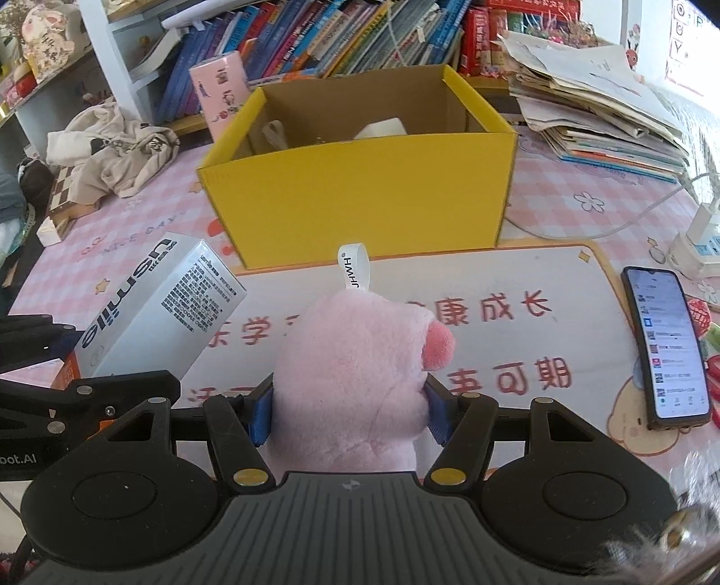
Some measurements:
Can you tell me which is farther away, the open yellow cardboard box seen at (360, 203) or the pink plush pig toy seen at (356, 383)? The open yellow cardboard box
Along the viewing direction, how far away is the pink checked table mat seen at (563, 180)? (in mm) 346 mm
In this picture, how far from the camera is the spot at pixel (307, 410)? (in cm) 10.8 cm
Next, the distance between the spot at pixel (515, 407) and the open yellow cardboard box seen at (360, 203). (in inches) 7.3 in
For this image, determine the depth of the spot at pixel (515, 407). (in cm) 20.4 cm
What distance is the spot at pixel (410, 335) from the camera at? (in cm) 11.2 cm
